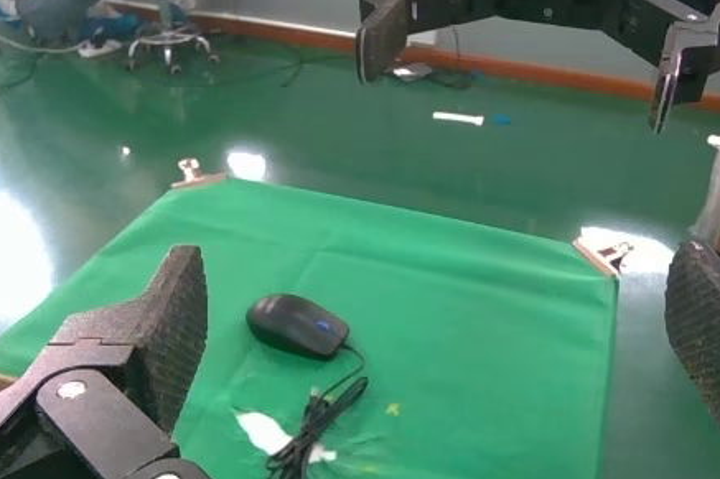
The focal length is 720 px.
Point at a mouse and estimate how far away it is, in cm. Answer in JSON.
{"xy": [299, 326], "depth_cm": 68.4}
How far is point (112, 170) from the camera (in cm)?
246.3
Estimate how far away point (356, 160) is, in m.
2.544
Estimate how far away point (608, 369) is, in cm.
69.4
